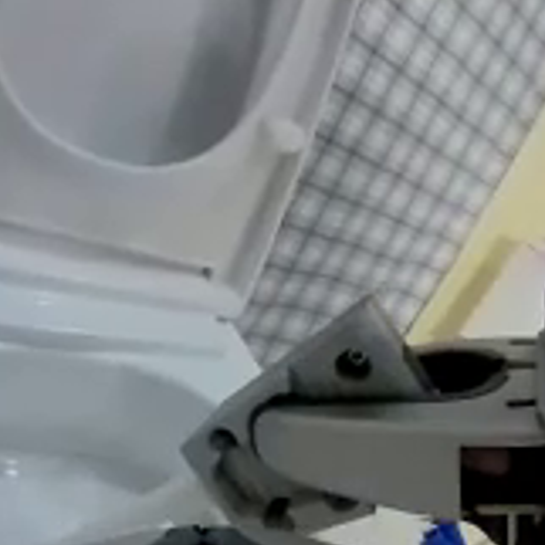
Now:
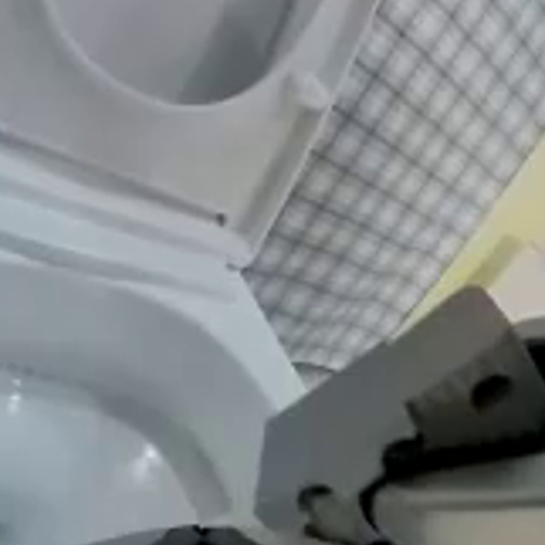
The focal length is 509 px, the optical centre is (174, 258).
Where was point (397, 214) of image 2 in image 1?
[388, 231]
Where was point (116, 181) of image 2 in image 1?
[94, 248]
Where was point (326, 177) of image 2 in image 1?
[313, 203]
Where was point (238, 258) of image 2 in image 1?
[229, 309]
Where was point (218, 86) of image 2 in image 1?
[190, 139]
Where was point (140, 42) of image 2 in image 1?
[105, 101]
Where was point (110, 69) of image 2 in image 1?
[77, 133]
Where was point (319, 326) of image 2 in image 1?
hidden
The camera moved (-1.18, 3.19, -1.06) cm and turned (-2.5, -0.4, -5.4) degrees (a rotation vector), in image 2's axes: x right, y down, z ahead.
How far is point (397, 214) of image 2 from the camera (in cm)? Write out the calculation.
Same point in image 1: (388, 231)
Lens distortion: too large to triangulate
Estimated depth ≈ 100.7 cm
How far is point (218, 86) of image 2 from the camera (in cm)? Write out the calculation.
Same point in image 1: (190, 139)
Lens distortion: too large to triangulate
Estimated depth ≈ 44.9 cm
